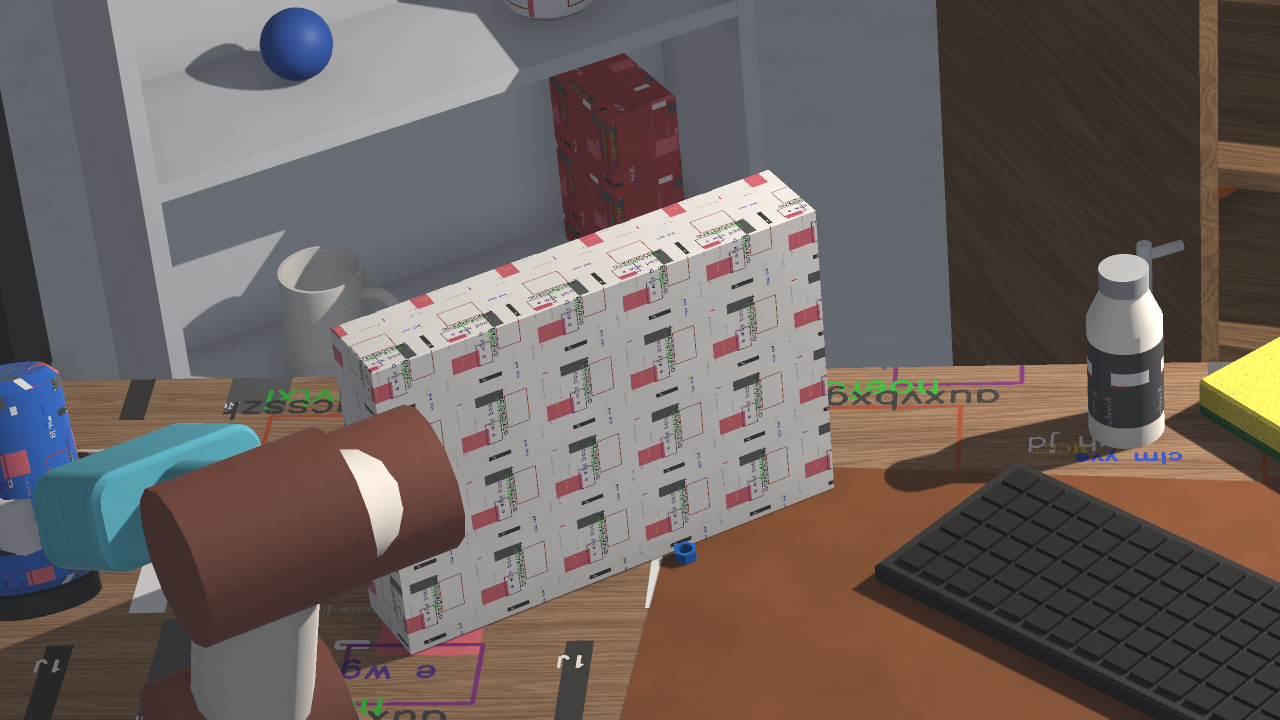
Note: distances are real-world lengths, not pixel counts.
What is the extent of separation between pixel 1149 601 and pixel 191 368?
1217 mm

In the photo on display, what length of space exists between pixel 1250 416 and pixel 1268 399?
0.056 ft

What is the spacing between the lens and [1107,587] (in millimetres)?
2453

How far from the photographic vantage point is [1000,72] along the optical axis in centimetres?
330.2

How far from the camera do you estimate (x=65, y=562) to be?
7.589 ft

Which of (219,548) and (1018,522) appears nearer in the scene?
(219,548)

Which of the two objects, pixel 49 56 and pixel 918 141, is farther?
pixel 49 56

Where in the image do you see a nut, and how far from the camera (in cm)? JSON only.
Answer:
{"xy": [685, 552], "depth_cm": 253.4}

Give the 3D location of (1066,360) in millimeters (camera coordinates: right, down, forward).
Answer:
(333, 0, 3340)

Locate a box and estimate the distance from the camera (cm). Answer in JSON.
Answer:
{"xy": [605, 400], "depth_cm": 245.4}

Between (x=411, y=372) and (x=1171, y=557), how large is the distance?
0.455 metres

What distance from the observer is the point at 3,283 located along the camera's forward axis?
378.9 centimetres

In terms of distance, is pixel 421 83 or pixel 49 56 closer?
pixel 421 83

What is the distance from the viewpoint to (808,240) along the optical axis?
2470 mm

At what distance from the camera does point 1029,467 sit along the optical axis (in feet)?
8.377

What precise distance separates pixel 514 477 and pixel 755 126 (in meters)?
1.032

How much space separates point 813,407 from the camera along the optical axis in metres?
2.535

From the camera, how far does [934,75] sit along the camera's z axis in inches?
167.50

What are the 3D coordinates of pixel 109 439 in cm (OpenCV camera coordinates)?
(-33.2, 5.0, 267.9)
